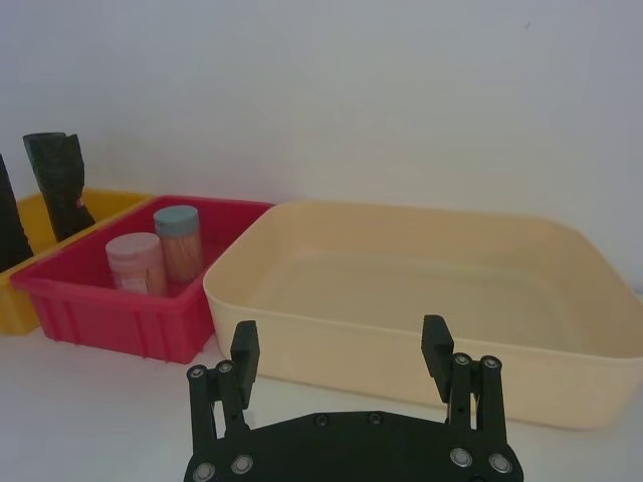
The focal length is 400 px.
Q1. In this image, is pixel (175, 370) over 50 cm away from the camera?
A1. no

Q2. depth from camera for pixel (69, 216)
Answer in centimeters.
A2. 49.7 cm

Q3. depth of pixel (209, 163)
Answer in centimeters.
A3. 54.2 cm

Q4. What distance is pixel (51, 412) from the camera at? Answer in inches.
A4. 12.1 in

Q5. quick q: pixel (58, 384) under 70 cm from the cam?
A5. yes

